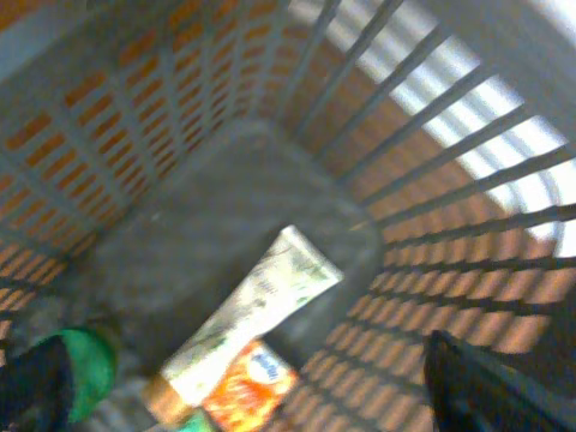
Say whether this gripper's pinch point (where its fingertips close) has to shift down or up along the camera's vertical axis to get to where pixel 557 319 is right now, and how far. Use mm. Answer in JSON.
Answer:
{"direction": "down", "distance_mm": 21}

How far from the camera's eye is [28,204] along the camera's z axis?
0.726 feet

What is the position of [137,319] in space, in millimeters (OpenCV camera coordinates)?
(-147, 101, 366)

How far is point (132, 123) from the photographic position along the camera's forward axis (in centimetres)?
25.0

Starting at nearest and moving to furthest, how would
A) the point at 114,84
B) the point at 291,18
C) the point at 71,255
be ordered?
the point at 114,84, the point at 291,18, the point at 71,255

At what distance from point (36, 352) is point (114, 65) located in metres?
0.163

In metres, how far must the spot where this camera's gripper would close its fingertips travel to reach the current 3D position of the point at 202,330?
0.268

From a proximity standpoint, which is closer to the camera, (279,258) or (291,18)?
(291,18)

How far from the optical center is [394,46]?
26.4 cm

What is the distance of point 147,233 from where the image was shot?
0.382 m

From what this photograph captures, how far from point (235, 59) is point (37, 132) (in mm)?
166

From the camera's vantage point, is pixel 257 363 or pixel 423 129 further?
pixel 257 363

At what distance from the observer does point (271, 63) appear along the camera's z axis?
0.333 meters

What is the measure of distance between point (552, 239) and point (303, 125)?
22.6cm

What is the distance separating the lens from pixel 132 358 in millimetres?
358

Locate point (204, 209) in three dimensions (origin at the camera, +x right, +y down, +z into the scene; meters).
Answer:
(-0.088, -0.007, 0.401)

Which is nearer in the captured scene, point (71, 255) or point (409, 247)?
point (71, 255)

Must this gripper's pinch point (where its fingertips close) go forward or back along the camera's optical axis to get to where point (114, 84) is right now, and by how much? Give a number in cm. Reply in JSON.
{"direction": "forward", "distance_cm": 11.1}

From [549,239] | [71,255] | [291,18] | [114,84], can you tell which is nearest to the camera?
[114,84]

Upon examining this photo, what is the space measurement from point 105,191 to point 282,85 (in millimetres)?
183

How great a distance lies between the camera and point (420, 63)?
262mm

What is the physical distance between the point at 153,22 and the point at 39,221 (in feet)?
0.497

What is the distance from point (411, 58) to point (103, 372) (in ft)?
1.017

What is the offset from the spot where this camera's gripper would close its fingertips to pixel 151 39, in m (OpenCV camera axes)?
(-0.063, -0.129, 0.108)

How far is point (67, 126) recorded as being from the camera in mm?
198

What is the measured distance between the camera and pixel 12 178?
7.55 inches

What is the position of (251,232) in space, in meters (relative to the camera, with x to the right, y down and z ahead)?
(-0.039, 0.017, 0.408)
